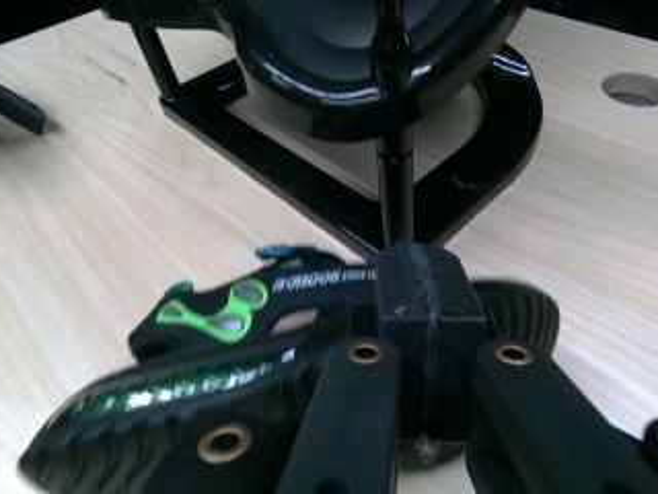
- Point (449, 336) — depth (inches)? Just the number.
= 3.0
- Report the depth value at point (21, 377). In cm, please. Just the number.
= 23.8
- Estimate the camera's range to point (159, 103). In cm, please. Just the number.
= 38.7
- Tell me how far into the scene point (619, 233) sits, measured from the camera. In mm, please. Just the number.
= 234
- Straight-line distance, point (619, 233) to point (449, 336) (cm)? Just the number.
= 21.3
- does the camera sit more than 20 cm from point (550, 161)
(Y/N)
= Y
